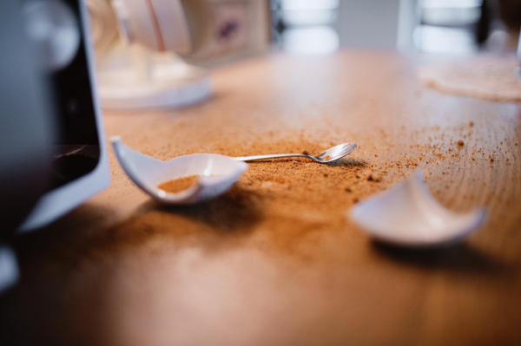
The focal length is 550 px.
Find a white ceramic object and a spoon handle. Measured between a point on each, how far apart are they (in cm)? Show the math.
White ceramic object: at (414, 218), depth ≈ 30.4 cm
Spoon handle: at (269, 156), depth ≈ 42.8 cm
Gap across the image ≈ 8.8 cm
Depth gap = 42.8 - 30.4 = 12.4 cm
Distance = √(gap across the image² + depth gap²) = √(8.8² + 12.4²) = 15.2 cm
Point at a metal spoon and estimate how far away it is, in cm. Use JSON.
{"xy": [319, 158], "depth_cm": 42.9}
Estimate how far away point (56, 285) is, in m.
0.288
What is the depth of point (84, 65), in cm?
33.7
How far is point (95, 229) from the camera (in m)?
0.332
